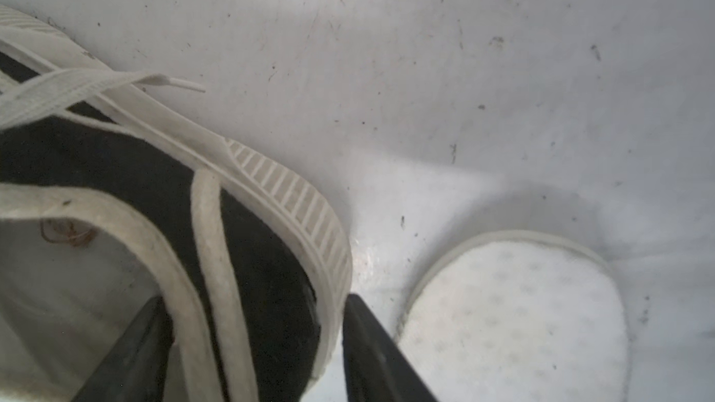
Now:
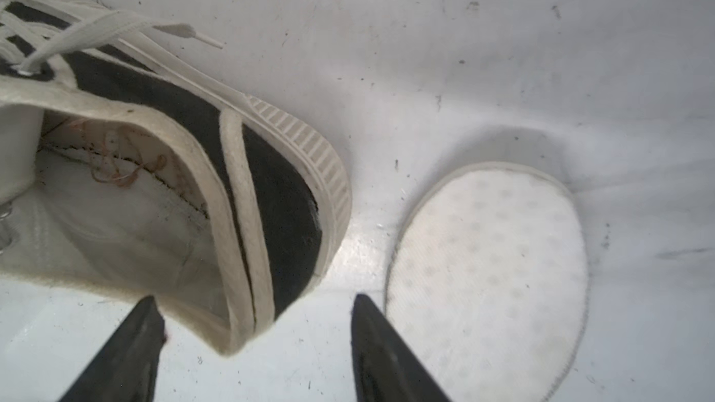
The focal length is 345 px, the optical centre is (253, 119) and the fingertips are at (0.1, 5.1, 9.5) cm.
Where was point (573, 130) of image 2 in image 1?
[610, 190]
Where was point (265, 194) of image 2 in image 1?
[250, 292]
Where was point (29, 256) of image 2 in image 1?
out of view
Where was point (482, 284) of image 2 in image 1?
[500, 361]
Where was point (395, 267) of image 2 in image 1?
[400, 342]
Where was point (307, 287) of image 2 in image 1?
[302, 396]
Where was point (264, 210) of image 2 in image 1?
[250, 316]
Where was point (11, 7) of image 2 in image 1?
out of view
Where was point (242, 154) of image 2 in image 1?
[220, 242]
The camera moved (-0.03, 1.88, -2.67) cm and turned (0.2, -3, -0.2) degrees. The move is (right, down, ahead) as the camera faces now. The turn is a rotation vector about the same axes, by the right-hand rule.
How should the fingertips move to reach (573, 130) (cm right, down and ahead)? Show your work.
In image 1: (610, 190)
Lens distortion: small
Without the rotation = (610, 190) rotated by (-0.2, 3, 0.2) degrees = (650, 197)
Shift in x = 650 − 573 = 77 px
Pixels from centre = 650 − 253 = 397 px
Depth = (focal length × move right − pixels from centre × move ahead) ÷ shift = (345 × (-0.03) − 397 × (-2.67)) ÷ 77 = (-10.35 − (-1059.99)) ÷ 77 = 1049.64 ÷ 77 = 13.6 cm
Right of the camera = (x − centre x) × depth ÷ focal length = (573 − 253) × 13.6 ÷ 345 = 12.6 cm
Down from the camera = (y − centre y) × depth ÷ focal length = (130 − 119) × 13.6 ÷ 345 = 0.4 cm
From the fingertips = (right, down, depth) − fingertips = (12.6, 0.4, 13.6) − (0.1, 5.1, 9.5) = (12.5, -4.7, 4.1) cm
Is that point where the fingertips would close? no
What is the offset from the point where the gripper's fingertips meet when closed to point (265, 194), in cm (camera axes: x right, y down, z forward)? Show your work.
In image 1: (250, 292)
Lens distortion: small
Without the rotation = (250, 292) rotated by (-0.2, 3, 0.2) degrees = (267, 294)
Shift in y = 294 − 194 = 100 px
Pixels from centre = 294 − 119 = 175 px
Depth = (focal length × move down − pixels from centre × move ahead) ÷ shift = (345 × 1.88 − 175 × (-2.67)) ÷ 100 = (648.6 − (-467.25)) ÷ 100 = 1115.85 ÷ 100 = 11.2 cm
Right of the camera = (x − centre x) × depth ÷ focal length = (265 − 253) × 11.2 ÷ 345 = 0.4 cm
Down from the camera = (y − centre y) × depth ÷ focal length = (194 − 119) × 11.2 ÷ 345 = 2.4 cm
From the fingertips = (right, down, depth) − fingertips = (0.4, 2.4, 11.2) − (0.1, 5.1, 9.5) = (0.3, -2.7, 1.7) cm
Is that point where the fingertips would close? no
